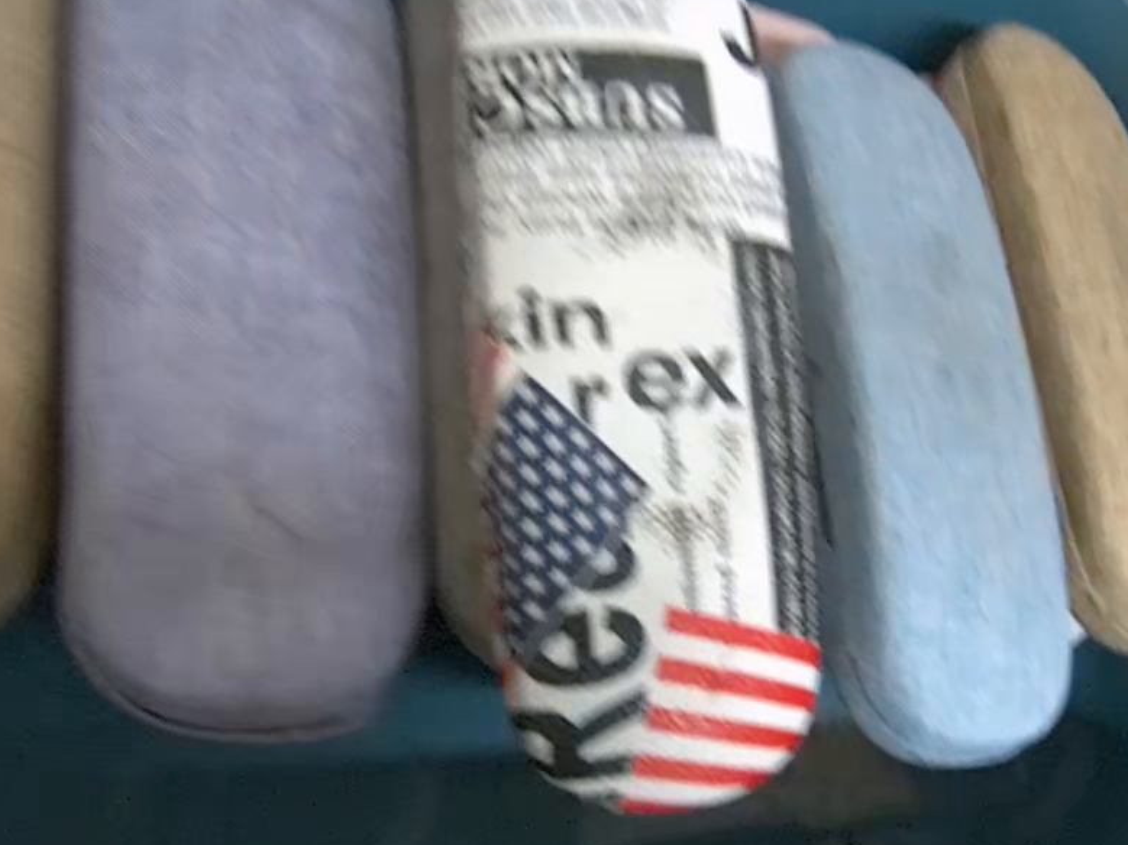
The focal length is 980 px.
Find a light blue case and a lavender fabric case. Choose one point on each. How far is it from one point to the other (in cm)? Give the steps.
Light blue case: at (943, 570), depth ~ 19.3 cm
Lavender fabric case: at (239, 294), depth ~ 16.9 cm
Offset in the image plane ~ 13.6 cm
Depth offset = 19.3 - 16.9 = 2.4 cm
Straight-line distance = sqrt(offset in the image plane**2 + depth offset**2) = sqrt(13.6**2 + 2.4**2) = 13.8 cm
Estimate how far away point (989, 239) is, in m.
0.23
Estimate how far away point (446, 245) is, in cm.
19.5
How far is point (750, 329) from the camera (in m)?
0.18
